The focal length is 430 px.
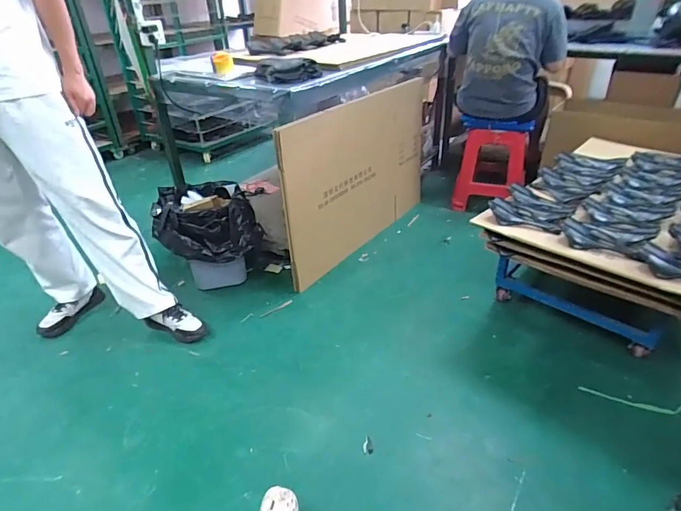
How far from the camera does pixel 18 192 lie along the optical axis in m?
1.388

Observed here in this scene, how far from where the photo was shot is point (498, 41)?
6.216ft

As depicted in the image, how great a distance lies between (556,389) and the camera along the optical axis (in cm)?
129.6

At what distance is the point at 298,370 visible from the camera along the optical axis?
56.64 inches

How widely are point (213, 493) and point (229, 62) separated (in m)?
1.465

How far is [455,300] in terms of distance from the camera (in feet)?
5.423

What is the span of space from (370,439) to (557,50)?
5.842 ft

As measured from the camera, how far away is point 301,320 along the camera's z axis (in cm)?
161.8

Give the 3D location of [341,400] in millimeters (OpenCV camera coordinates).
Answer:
(4, 443, 1313)

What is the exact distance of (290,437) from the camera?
1175 mm

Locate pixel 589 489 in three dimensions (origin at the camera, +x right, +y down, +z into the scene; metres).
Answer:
(0.593, 0.558, 1.025)

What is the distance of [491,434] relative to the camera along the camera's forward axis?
117.3cm

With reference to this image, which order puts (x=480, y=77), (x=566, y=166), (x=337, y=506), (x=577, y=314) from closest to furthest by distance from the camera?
(x=337, y=506)
(x=577, y=314)
(x=566, y=166)
(x=480, y=77)

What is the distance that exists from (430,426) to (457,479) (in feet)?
0.506

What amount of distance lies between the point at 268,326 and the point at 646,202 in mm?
1382

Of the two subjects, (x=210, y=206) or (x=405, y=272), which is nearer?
(x=210, y=206)

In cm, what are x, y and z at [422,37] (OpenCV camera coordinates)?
(45.7, -121.6, 239.6)

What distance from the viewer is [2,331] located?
159.2 cm

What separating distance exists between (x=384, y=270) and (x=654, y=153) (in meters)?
1.183

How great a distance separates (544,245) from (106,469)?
4.586ft

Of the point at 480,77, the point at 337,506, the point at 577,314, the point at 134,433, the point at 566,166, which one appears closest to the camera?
the point at 337,506

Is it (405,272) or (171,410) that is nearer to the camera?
(171,410)

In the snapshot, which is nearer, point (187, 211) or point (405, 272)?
point (187, 211)
